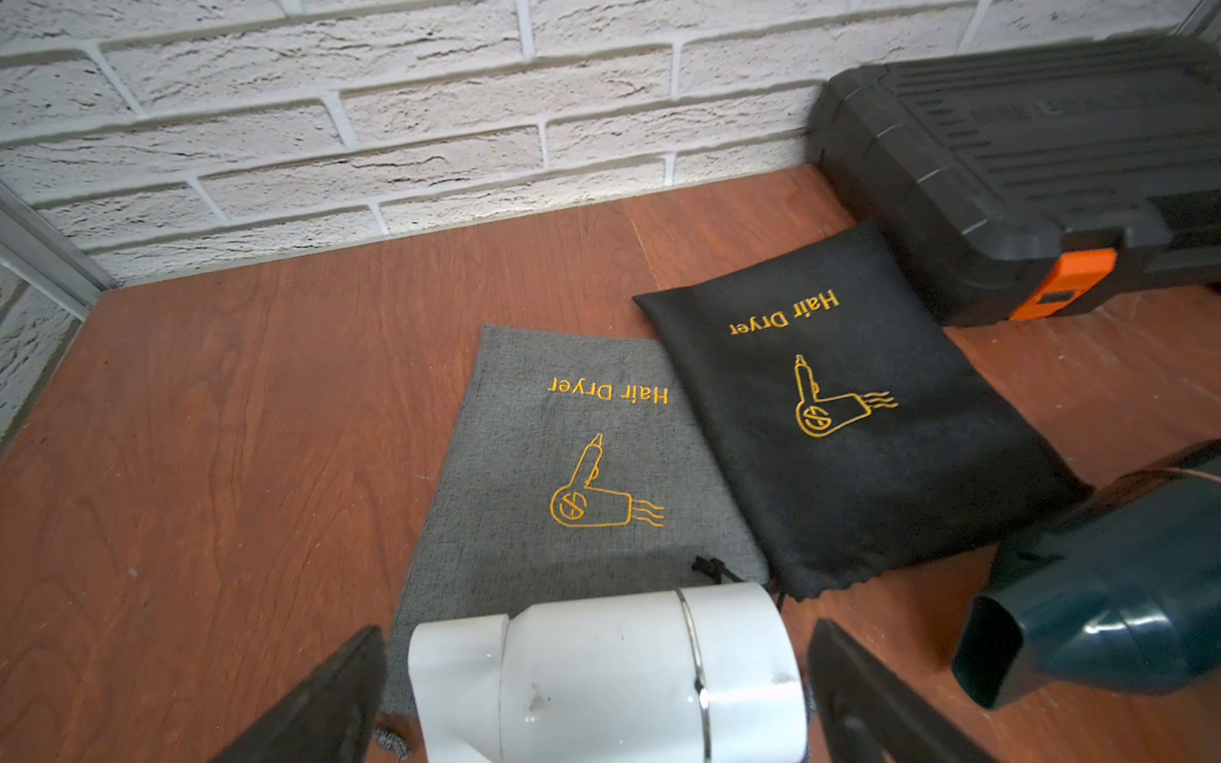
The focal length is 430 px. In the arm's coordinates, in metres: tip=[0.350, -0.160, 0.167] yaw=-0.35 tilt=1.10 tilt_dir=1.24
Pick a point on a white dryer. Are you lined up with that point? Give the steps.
White dryer: pixel (627, 674)
Spot straight below the gripper: (613, 675)
Error right in the image ≈ 0.005 m
Error up in the image ≈ 0.000 m
Image right, in the arm's axes = (cos(yaw), sin(yaw)) = (cos(-0.35), sin(-0.35)) = (0.939, -0.343)
Image up, in the arm's axes = (-sin(yaw), cos(yaw)) = (0.343, 0.939)
Move = error right × image right + error up × image up = 0.005 × (0.939, -0.343) + 0.000 × (0.343, 0.939) = (0.005, -0.002) m
Goal = tip + move = (0.350, -0.160) + (0.005, -0.002) = (0.355, -0.162) m
Length of the move = √(0.005² + (-0.002)²) = 0.005 m
Lined up (within 0.02 m)? 0.005 < 0.02, so yes
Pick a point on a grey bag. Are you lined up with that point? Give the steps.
Grey bag: pixel (562, 463)
Spot straight below the gripper: (613, 675)
Error right in the image ≈ -0.033 m
Error up in the image ≈ 0.120 m
Image right, in the arm's axes = (cos(yaw), sin(yaw)) = (cos(-0.35), sin(-0.35)) = (0.939, -0.343)
Image up, in the arm's axes = (-sin(yaw), cos(yaw)) = (0.343, 0.939)
Move = error right × image right + error up × image up = -0.033 × (0.939, -0.343) + 0.120 × (0.343, 0.939) = (0.010, 0.124) m
Goal = tip + move = (0.350, -0.160) + (0.010, 0.124) = (0.360, -0.036) m
Length of the move = √(0.010² + 0.124²) = 0.124 m
Lined up (within 0.02 m)? 0.124 ≥ 0.02, so no
